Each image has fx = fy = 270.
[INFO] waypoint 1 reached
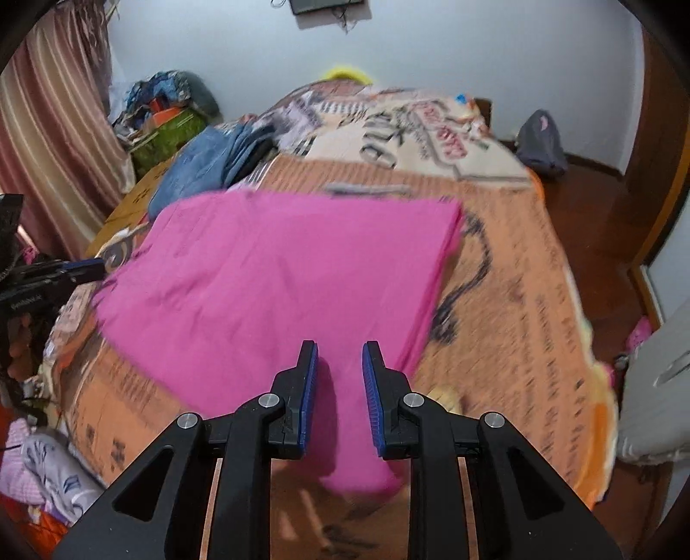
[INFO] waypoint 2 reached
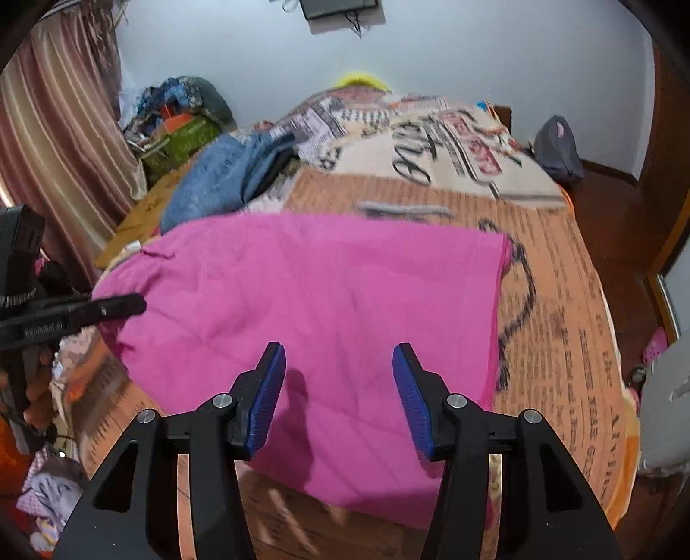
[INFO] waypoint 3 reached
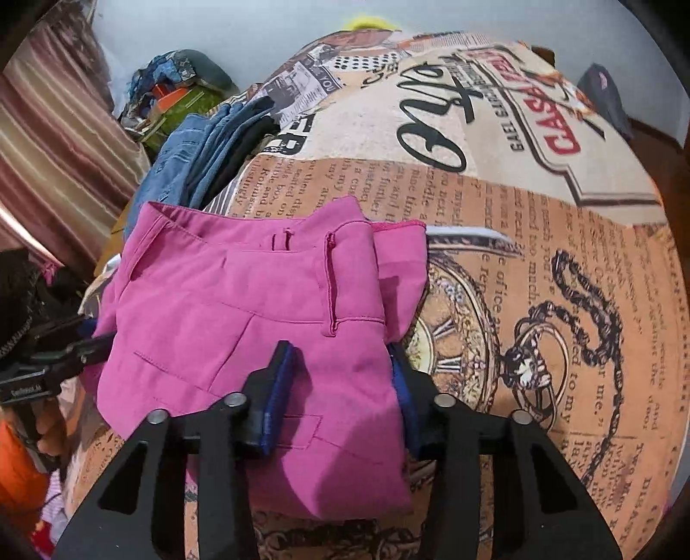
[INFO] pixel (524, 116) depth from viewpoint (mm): 153
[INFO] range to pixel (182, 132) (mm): 350
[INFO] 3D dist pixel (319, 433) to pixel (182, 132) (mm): 492
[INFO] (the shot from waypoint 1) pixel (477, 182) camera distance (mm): 322
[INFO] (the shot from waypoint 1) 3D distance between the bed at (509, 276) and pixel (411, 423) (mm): 224
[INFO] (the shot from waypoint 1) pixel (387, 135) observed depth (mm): 381
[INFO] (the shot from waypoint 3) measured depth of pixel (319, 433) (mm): 90
